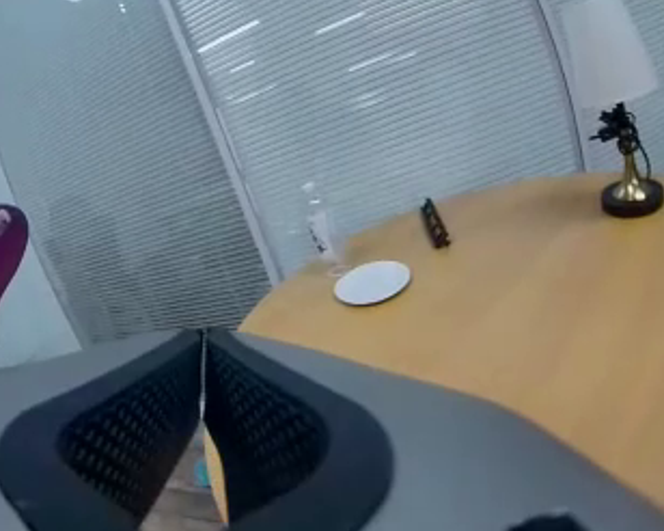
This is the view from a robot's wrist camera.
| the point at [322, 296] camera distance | 74.7 centimetres. |
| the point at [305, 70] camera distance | 87.4 centimetres. |
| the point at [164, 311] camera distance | 124.5 centimetres. |
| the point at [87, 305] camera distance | 125.7 centimetres. |
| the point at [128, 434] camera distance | 7.4 centimetres. |
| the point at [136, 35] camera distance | 78.2 centimetres. |
